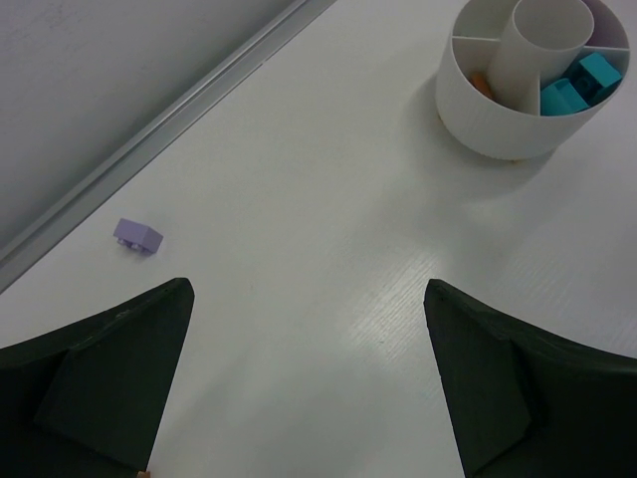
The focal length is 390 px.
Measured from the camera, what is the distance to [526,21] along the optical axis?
12.74 inches

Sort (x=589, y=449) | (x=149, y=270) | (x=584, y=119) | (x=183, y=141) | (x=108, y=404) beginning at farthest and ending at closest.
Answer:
(x=183, y=141), (x=149, y=270), (x=584, y=119), (x=108, y=404), (x=589, y=449)

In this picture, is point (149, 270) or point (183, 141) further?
point (183, 141)

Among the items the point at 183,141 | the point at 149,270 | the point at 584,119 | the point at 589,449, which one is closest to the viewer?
the point at 589,449

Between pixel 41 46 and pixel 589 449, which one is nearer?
pixel 589 449

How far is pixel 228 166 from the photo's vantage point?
0.414 metres

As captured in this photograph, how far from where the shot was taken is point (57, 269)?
1.285ft

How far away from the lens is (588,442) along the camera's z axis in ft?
0.200

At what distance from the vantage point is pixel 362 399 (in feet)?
1.107

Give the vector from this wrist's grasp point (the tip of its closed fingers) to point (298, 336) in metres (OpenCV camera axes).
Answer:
(-0.015, 0.068, 0.207)

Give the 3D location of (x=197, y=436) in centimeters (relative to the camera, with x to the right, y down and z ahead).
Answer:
(-10.8, 16.8, 33.7)

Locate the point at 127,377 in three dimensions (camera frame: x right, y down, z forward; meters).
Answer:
(-0.052, 0.036, 0.103)

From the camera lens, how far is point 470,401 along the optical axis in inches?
4.13

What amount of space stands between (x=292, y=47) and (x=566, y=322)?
41.0cm

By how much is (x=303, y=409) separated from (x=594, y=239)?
0.315m

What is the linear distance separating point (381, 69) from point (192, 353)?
361 mm

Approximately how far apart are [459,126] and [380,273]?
0.157 m

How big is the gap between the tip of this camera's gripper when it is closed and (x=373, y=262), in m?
0.230

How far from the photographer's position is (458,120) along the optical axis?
36.0 centimetres

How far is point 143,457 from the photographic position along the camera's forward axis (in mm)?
112

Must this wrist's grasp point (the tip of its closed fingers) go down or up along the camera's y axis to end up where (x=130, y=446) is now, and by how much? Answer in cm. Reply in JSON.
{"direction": "down", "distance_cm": 3.9}

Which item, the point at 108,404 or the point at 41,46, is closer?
the point at 108,404

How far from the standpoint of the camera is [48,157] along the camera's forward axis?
0.405 metres

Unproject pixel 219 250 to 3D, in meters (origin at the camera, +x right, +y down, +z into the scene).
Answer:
(-0.101, 0.006, 0.387)

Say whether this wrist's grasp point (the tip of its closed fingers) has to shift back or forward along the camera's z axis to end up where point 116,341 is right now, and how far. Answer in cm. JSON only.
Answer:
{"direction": "back", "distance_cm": 5.2}

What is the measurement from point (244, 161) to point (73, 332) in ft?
1.117

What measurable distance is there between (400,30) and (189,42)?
0.244 metres
